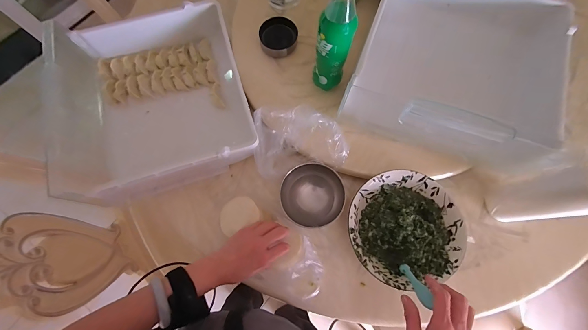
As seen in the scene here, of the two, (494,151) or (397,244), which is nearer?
(397,244)

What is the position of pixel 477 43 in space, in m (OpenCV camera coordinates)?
(0.387, -0.257, 0.562)

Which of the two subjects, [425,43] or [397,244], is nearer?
[397,244]

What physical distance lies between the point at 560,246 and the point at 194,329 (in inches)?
26.98

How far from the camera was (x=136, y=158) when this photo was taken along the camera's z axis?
0.539m

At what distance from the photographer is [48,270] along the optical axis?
50.6 cm

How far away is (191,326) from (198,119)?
1.288 ft

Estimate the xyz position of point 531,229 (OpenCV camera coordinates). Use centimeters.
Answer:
(47.5, 12.9, 53.9)

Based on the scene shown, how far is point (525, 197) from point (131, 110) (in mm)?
805

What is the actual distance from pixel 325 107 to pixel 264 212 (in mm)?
257

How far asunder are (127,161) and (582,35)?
1.094 metres

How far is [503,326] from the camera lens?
73.7 cm

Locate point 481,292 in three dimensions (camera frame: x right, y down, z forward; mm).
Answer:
(361, 245, 516)

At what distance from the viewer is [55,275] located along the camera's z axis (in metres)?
0.511

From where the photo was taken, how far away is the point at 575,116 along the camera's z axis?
0.593 m

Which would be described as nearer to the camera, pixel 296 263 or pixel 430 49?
pixel 296 263

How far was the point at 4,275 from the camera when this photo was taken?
44.1 centimetres

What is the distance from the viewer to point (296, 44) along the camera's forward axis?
597 millimetres

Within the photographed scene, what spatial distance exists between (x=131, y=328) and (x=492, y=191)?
67.5 centimetres

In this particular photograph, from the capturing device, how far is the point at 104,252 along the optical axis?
25.12 inches

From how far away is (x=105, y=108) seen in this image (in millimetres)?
588
